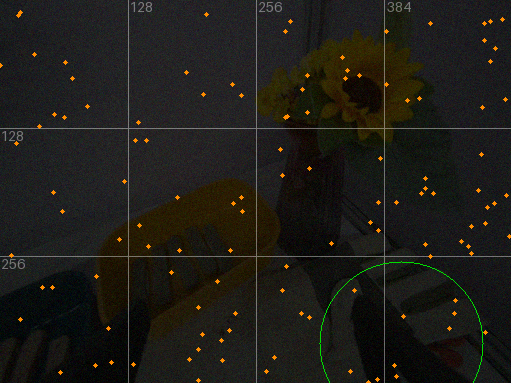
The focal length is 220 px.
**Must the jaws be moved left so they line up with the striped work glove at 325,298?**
no

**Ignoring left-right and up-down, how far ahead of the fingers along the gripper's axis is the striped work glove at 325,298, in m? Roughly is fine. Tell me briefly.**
0.13 m from the fingertips.

